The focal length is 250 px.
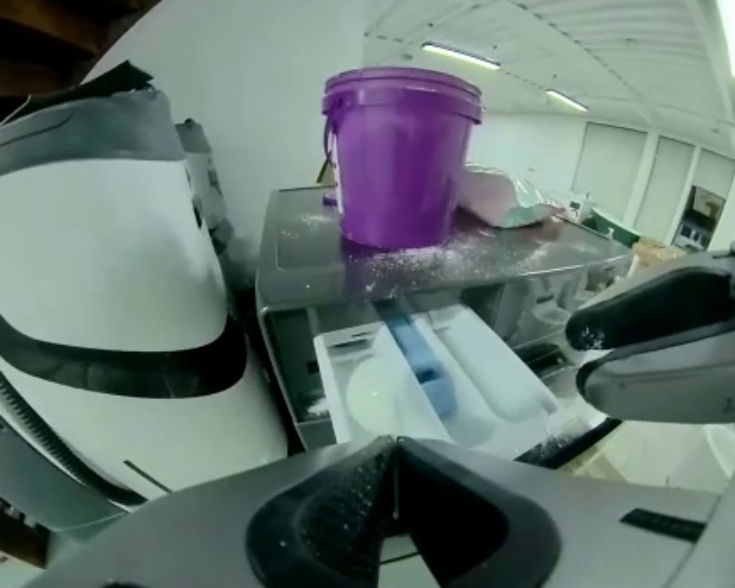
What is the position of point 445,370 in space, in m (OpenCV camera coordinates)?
(0.063, 0.063, 0.197)

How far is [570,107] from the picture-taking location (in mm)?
3356

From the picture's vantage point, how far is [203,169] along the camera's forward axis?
868 millimetres

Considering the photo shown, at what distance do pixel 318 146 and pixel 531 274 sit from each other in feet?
4.819

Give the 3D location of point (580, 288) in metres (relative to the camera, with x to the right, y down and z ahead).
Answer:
(0.274, -0.012, 0.269)

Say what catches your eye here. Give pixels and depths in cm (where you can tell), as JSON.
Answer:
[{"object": "purple bucket", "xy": [396, 154], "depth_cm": 21.1}, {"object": "white detergent drawer", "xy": [421, 381]}, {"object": "open round washer door", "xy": [68, 281]}]

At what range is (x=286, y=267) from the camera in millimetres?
222

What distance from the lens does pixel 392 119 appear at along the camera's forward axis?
0.630 feet

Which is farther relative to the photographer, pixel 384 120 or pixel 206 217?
pixel 206 217

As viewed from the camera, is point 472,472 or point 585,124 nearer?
point 472,472

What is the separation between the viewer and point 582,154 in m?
3.984

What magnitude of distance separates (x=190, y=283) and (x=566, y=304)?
0.524 m

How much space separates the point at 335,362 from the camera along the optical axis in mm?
202

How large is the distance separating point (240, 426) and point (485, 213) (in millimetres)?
576

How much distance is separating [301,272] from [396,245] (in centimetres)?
10.3

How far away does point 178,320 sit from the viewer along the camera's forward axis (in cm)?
32.5

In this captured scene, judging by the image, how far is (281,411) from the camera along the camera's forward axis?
26.95 inches

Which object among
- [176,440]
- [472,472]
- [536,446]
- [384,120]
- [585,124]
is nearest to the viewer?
[472,472]
